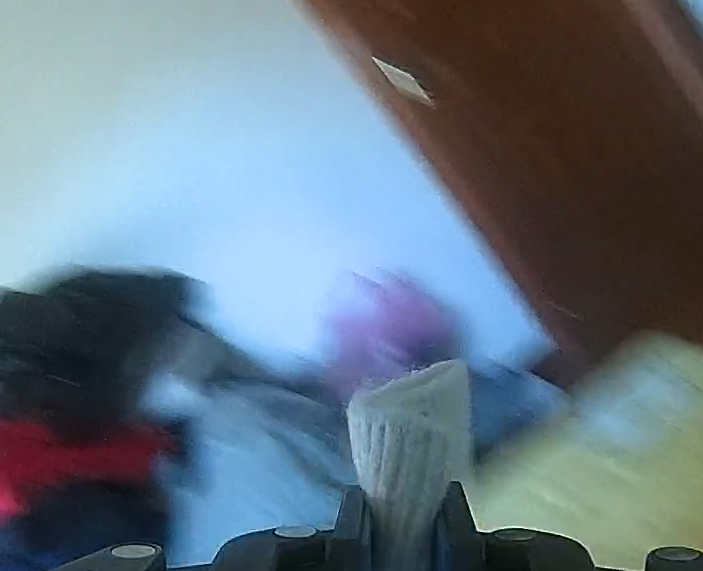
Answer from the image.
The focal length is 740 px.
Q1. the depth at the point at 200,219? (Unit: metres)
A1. 2.17 m

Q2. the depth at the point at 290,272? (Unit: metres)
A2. 2.19 m

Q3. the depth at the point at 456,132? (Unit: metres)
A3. 2.12 m

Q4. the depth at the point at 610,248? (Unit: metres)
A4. 2.15 m

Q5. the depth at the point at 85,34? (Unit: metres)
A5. 2.10 m

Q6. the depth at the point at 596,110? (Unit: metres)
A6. 2.11 m

